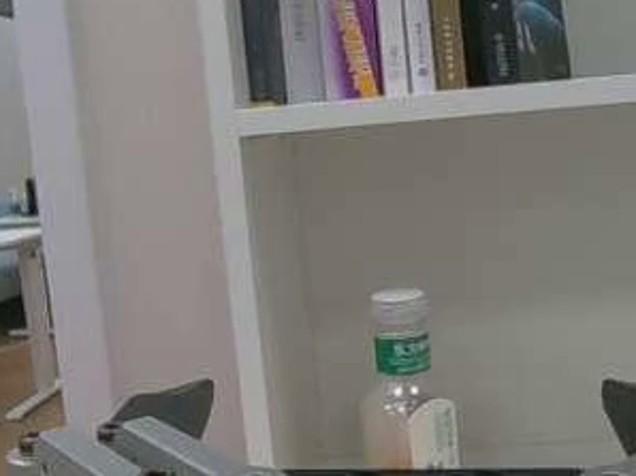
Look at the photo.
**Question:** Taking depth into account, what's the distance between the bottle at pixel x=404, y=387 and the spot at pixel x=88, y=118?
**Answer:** 44 centimeters

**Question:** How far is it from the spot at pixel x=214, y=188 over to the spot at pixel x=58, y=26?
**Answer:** 22 centimeters

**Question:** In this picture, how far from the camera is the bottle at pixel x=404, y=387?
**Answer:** 61 centimeters

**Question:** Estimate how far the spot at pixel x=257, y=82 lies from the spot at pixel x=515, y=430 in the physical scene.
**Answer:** 44 centimeters

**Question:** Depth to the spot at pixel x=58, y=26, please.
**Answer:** 83 centimeters

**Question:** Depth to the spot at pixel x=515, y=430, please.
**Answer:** 83 centimeters

